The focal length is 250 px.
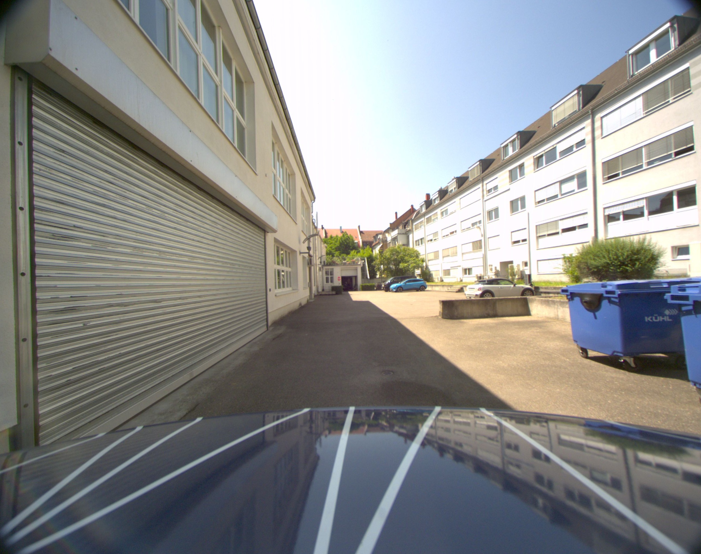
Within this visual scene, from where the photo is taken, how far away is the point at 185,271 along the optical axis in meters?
4.08

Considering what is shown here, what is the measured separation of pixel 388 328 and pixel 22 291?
291 inches

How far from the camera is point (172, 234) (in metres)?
3.80

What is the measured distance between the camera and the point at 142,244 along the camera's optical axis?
324 cm

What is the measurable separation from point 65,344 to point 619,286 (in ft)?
60.3

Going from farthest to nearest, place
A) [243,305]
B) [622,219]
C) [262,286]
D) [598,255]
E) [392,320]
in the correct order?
[622,219]
[598,255]
[392,320]
[262,286]
[243,305]

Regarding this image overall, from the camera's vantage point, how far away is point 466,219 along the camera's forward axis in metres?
32.7

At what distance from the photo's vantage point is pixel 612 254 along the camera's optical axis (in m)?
12.4

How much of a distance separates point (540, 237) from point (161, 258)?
31.6m

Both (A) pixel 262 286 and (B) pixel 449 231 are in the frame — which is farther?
(B) pixel 449 231

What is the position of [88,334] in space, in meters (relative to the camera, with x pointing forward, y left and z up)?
(2.52, 2.59, -0.56)

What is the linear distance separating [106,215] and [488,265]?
3164 centimetres

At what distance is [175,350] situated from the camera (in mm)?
3741

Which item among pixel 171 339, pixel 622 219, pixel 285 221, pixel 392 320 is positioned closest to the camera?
pixel 171 339

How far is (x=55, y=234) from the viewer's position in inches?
88.6

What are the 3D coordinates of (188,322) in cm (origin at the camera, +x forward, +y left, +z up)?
(410, 260, -73)

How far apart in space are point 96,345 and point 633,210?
24218 mm

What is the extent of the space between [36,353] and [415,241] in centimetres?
5018

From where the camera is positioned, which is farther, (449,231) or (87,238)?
(449,231)

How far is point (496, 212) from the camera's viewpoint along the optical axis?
96.0 ft

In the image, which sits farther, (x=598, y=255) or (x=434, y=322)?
(x=598, y=255)

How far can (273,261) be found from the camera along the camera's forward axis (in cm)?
911

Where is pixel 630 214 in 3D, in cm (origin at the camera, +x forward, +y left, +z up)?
(1800, -1992, 446)
